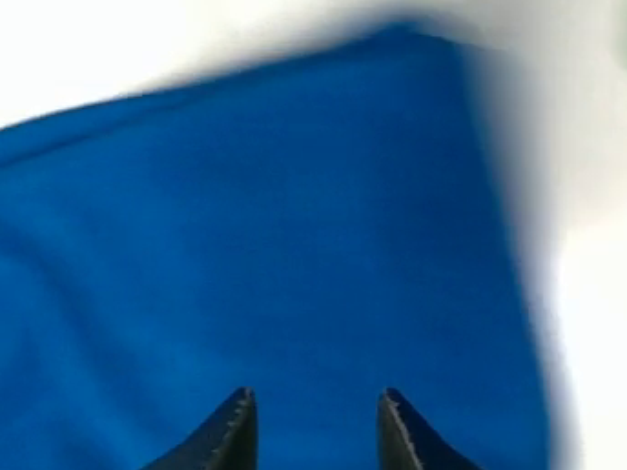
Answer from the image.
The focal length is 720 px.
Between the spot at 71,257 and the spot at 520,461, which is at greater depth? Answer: The spot at 71,257
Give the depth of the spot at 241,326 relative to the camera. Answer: Approx. 23.5cm
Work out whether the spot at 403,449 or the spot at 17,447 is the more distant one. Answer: The spot at 17,447
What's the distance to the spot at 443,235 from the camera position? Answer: Approx. 20.2cm
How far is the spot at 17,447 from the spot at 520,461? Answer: Approx. 20.8cm
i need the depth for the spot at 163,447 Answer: Approx. 26.6cm
